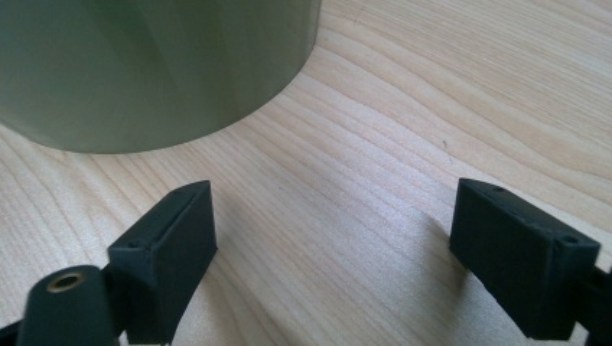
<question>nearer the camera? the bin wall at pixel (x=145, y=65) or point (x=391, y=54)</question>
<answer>The bin wall at pixel (x=145, y=65) is in front.</answer>
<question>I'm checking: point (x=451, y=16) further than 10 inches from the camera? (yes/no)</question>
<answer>No</answer>
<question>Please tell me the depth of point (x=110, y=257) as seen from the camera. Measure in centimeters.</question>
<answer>5.7 centimeters from the camera.</answer>
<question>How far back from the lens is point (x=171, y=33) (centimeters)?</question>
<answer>The depth is 7.0 centimeters.</answer>
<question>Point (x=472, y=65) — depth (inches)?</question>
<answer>Looks like 5.6 inches.</answer>
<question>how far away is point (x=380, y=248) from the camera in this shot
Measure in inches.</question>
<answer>Somewhere near 4.0 inches.</answer>
